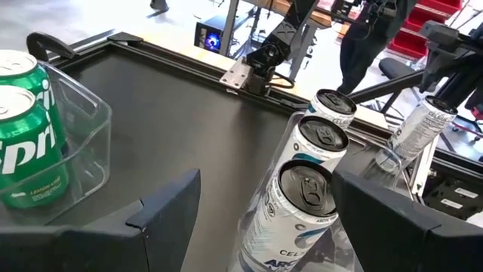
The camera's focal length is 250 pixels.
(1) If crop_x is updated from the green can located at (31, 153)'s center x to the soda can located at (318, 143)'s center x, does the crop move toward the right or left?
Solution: right
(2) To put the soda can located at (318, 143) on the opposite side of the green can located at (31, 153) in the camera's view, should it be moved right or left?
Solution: left
